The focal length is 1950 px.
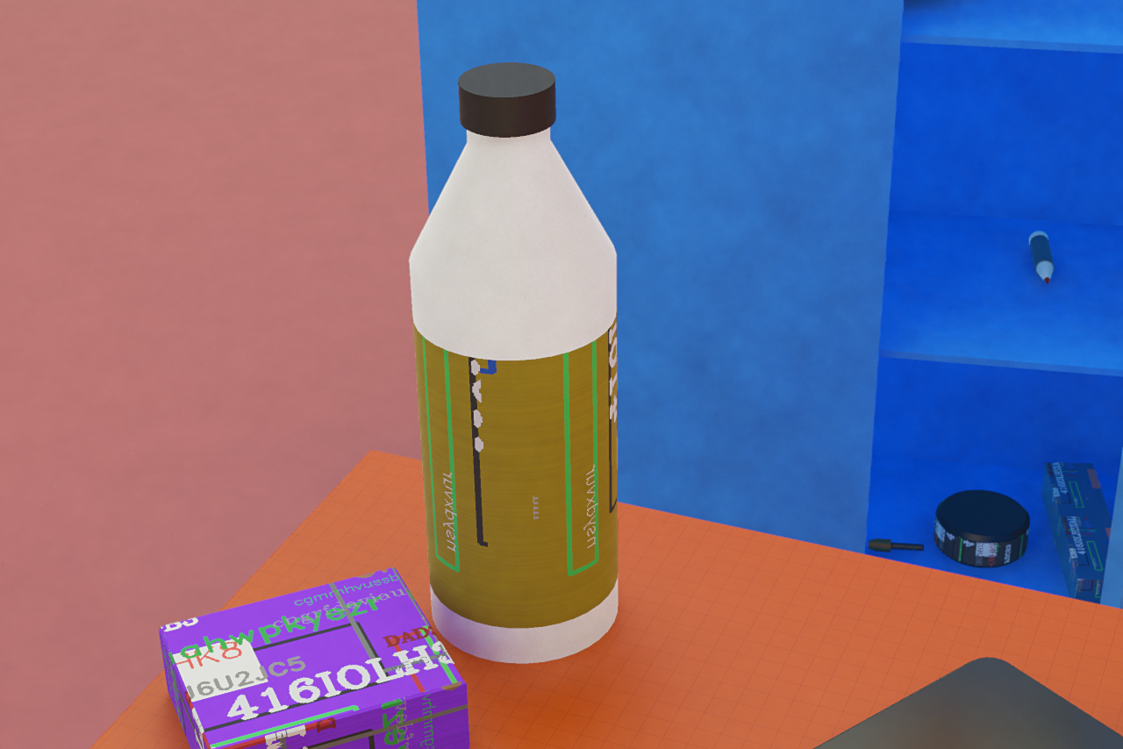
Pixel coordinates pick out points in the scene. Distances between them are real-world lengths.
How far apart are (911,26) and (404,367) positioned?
0.837 meters

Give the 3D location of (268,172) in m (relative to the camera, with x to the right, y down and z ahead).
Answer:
(-0.390, -0.269, 2.601)

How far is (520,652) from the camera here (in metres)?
0.669

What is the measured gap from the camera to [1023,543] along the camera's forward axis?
1.775 meters

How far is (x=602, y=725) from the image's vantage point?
642 mm

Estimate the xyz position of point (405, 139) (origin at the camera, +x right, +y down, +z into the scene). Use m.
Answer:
(-0.214, -0.323, 2.689)

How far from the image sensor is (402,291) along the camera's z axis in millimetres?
2290

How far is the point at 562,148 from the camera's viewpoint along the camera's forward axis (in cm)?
153.6

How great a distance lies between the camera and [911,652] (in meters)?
0.672

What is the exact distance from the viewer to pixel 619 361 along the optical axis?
63.79 inches

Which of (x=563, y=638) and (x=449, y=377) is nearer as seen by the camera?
(x=449, y=377)

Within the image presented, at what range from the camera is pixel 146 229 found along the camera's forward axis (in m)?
2.453

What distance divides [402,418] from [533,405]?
4.675 feet

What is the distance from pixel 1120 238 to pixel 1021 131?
0.131 m

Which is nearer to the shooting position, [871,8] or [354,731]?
[354,731]

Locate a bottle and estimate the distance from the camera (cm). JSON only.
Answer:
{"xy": [517, 385], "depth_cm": 61.7}

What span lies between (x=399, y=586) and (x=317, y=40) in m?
2.472
